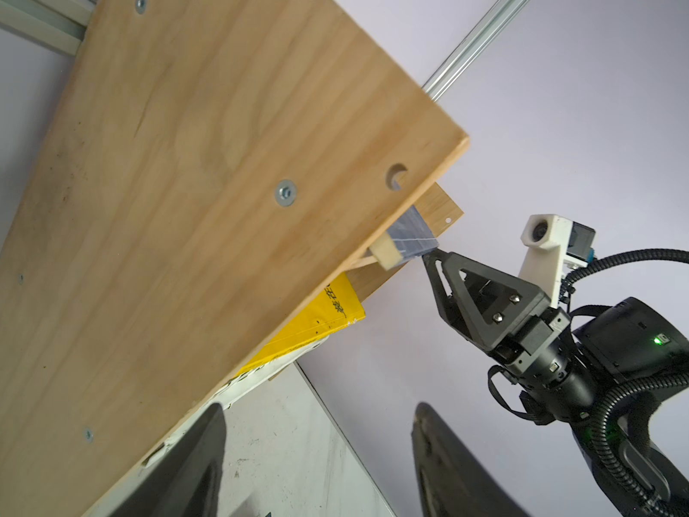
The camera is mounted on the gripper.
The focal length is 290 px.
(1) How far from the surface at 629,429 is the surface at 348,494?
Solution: approx. 0.495 metres
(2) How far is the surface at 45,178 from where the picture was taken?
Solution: approx. 0.185 metres
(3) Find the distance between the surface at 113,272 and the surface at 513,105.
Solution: approx. 0.652 metres
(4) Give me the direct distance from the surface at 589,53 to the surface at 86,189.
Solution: approx. 0.715 metres
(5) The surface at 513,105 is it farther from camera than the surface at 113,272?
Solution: yes
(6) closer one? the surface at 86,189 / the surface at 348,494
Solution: the surface at 86,189
